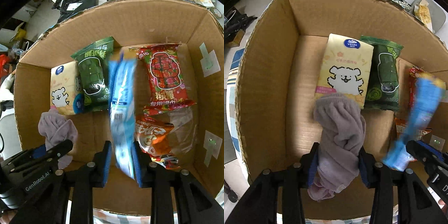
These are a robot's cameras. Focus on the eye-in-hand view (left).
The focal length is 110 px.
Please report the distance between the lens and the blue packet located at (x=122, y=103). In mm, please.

Approx. 110 mm.

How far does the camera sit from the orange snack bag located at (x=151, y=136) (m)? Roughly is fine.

Approx. 0.13 m.

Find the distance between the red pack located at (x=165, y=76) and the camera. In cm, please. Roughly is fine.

Approx. 13 cm.

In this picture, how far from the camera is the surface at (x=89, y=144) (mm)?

Approx. 215 mm.

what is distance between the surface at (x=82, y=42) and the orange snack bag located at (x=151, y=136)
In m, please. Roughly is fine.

Approx. 0.18 m.

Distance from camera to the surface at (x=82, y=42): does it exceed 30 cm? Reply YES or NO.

NO.

